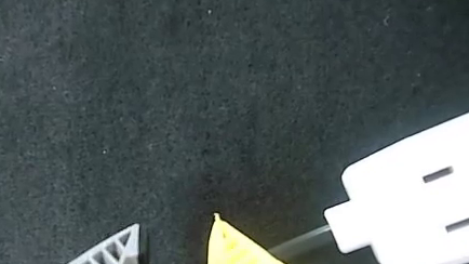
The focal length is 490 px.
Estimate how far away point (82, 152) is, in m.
0.144
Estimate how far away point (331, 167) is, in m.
0.129
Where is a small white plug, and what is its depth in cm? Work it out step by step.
Location: (437, 202)
Opposite edges: (417, 135), (468, 262)
Apparent size = √((468 − 417)² + (262 − 135)²) = 137 px
Actual size ≈ 3.0 cm
Depth = focal length × actual size ÷ apparent size = 490 × 3.0 ÷ 137 = 10.7 cm
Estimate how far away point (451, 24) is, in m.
0.121
